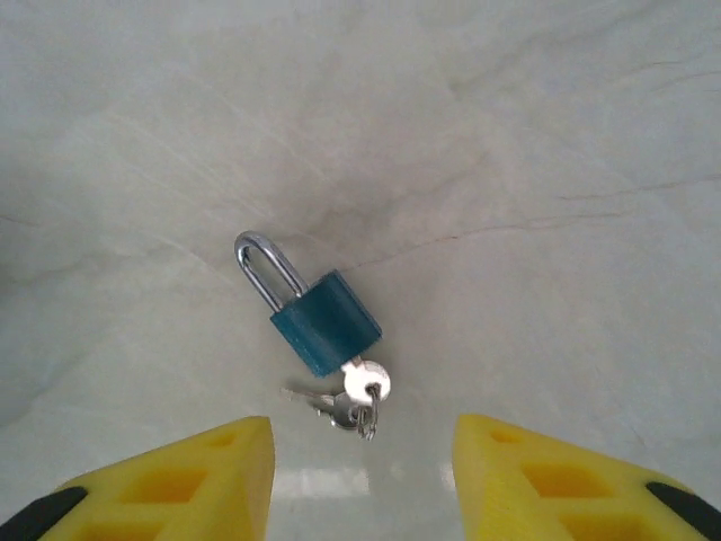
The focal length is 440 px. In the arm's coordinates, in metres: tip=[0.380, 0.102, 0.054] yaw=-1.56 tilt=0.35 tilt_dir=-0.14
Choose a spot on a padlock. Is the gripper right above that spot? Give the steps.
Padlock: at (323, 321)
Where the gripper would land: (353, 371)
Error right in the image: about -0.009 m
Error up in the image: about 0.017 m
Image right, in the arm's axes = (cos(yaw), sin(yaw)) = (cos(-1.56), sin(-1.56)) = (0.011, -1.000)
Image up, in the arm's axes = (-sin(yaw), cos(yaw)) = (1.000, 0.011)
Move = error right * image right + error up * image up = -0.009 * (0.011, -1.000) + 0.017 * (1.000, 0.011) = (0.017, 0.009) m
Goal = tip + move = (0.380, 0.102) + (0.017, 0.009) = (0.397, 0.111) m
Distance to move = sqrt(0.017^2 + 0.009^2) = 0.019 m
Lined up (within 0.02 m)? 0.019 < 0.02, so yes
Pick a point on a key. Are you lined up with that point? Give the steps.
Key: at (364, 374)
Where the gripper would land: (353, 371)
Error right in the image: about 0.003 m
Error up in the image: about -0.001 m
Image right, in the arm's axes = (cos(yaw), sin(yaw)) = (cos(-1.56), sin(-1.56)) = (0.011, -1.000)
Image up, in the arm's axes = (-sin(yaw), cos(yaw)) = (1.000, 0.011)
Move = error right * image right + error up * image up = 0.003 * (0.011, -1.000) + (-0.001) * (1.000, 0.011) = (-0.001, -0.003) m
Goal = tip + move = (0.380, 0.102) + (-0.001, -0.003) = (0.379, 0.099) m
Distance to move = sqrt((-0.001)^2 + (-0.003)^2) = 0.003 m
Lined up (within 0.02 m)? 0.003 < 0.02, so yes
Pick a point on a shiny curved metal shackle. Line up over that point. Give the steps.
Shiny curved metal shackle: at (249, 239)
Where the gripper would land: (353, 371)
Error right in the image: about -0.032 m
Error up in the image: about 0.040 m
Image right, in the arm's axes = (cos(yaw), sin(yaw)) = (cos(-1.56), sin(-1.56)) = (0.011, -1.000)
Image up, in the arm's axes = (-sin(yaw), cos(yaw)) = (1.000, 0.011)
Move = error right * image right + error up * image up = -0.032 * (0.011, -1.000) + 0.040 * (1.000, 0.011) = (0.040, 0.032) m
Goal = tip + move = (0.380, 0.102) + (0.040, 0.032) = (0.420, 0.134) m
Distance to move = sqrt(0.040^2 + 0.032^2) = 0.051 m
Lined up before the move (within 0.02 m)? 0.051 >= 0.02, so no
